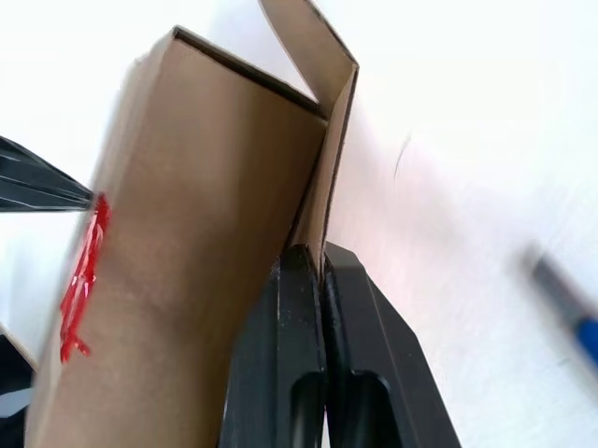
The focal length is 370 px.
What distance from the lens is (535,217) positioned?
125mm

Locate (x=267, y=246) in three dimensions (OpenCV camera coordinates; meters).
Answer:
(-0.008, 0.007, 0.111)

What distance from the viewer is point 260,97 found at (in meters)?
0.109

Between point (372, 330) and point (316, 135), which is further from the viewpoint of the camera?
point (316, 135)

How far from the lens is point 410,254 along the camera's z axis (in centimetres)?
14.2

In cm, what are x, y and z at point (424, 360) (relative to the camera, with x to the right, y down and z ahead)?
(2.2, 2.3, 6.1)

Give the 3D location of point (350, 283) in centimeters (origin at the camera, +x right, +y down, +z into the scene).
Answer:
(1.1, 1.1, 7.0)

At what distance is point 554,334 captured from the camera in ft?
0.390

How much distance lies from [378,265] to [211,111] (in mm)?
86

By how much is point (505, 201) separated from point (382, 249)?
0.154 feet

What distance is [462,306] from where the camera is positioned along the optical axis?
0.434 feet

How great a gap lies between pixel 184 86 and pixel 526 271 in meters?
0.126

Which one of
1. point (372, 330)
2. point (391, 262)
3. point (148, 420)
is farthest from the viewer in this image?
point (391, 262)

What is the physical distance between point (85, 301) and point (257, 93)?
78mm

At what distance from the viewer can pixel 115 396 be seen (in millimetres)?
104

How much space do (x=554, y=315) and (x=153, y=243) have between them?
0.129 metres

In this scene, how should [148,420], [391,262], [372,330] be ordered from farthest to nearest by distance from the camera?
[391,262]
[148,420]
[372,330]

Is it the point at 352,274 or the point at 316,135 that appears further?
the point at 316,135

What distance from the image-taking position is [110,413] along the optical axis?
104mm

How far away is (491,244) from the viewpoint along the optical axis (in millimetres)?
130

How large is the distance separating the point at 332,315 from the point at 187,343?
0.193 feet

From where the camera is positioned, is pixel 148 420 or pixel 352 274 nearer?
pixel 352 274

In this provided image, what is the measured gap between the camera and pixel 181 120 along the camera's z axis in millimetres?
106
